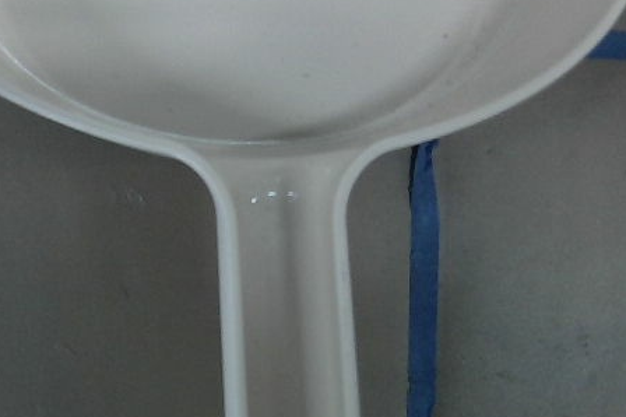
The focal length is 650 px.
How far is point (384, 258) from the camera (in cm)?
22.6
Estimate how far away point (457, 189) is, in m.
0.226
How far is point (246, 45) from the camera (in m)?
0.205
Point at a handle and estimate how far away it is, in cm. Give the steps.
Pixel: (287, 321)
Opposite edges: (225, 394), (356, 390)
Size in pixels = √((356 − 225)² + (394 − 390)²) = 131 px
Actual size ≈ 3.0 cm
Distance from the camera = focal length × actual size ÷ size in pixels = 650 × 3.0 ÷ 131 = 14.9 cm
